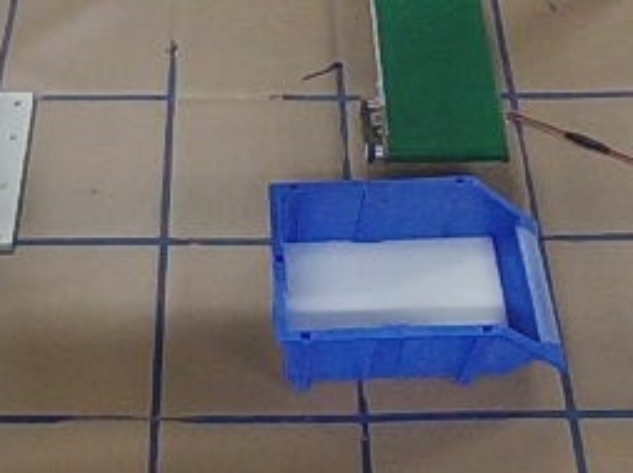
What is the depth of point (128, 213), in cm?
120.4
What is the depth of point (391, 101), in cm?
119.2
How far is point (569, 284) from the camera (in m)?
1.145
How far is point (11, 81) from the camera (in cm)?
131.5
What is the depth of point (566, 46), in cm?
134.0
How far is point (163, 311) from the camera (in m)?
1.131
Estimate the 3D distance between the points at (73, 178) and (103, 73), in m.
0.189
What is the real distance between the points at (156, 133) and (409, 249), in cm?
38.4
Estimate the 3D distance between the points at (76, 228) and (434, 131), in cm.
47.6
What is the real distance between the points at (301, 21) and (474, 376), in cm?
60.5
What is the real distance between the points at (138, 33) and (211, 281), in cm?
43.4
